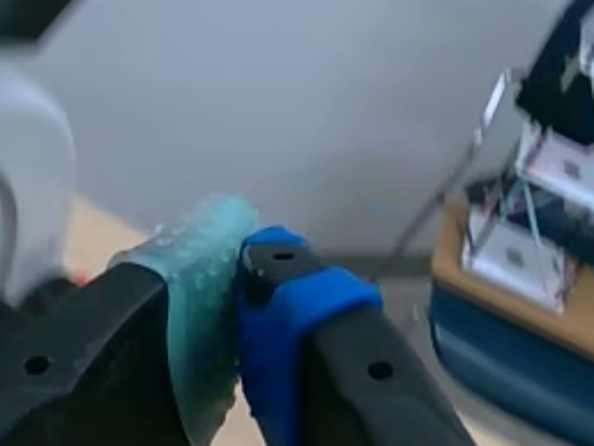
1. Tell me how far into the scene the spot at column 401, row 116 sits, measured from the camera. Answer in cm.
158.9 centimetres or so.
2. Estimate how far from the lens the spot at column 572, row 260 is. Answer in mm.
I'd estimate 1342 millimetres.
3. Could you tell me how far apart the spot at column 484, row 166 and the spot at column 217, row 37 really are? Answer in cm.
Around 59.1 centimetres, point to point.
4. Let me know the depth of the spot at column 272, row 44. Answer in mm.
About 1391 millimetres from the camera.
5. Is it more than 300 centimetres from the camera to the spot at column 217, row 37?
No
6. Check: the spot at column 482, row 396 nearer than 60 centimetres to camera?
No
